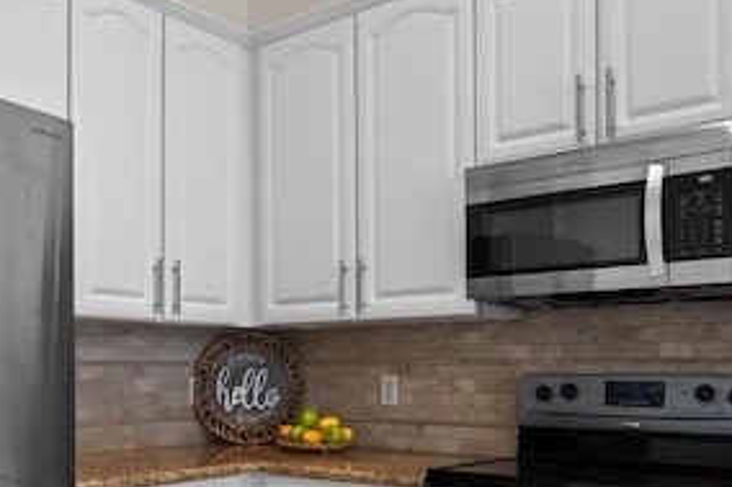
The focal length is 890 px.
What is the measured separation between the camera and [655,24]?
241 centimetres

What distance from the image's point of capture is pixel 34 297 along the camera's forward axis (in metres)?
1.78

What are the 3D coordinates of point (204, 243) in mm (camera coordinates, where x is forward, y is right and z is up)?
(2968, -542, -3)

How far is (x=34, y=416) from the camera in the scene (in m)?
1.75

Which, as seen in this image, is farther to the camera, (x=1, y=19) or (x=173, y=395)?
(x=173, y=395)

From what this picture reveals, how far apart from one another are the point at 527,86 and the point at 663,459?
3.60ft

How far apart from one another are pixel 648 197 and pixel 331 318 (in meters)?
1.09

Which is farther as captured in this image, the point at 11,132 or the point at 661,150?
the point at 661,150

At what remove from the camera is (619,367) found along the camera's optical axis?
2647mm

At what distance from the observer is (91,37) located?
268cm

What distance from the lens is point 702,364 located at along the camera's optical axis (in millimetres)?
2521

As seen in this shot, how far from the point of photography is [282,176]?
10.2ft

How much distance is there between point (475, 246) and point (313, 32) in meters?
1.00

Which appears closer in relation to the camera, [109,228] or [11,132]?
[11,132]

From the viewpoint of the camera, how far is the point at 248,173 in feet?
10.5

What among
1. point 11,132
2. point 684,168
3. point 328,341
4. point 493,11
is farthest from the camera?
point 328,341

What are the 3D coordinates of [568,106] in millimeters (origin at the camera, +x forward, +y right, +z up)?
(2524, 536, 357)

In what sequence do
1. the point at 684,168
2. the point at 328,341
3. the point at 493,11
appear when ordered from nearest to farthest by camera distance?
the point at 684,168
the point at 493,11
the point at 328,341

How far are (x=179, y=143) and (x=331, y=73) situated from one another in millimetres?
552

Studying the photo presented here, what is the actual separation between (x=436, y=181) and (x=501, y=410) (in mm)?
759

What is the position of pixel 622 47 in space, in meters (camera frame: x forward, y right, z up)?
(2.45, 0.65, 0.49)

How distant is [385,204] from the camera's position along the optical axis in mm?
2858

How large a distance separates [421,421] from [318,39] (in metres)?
1.33
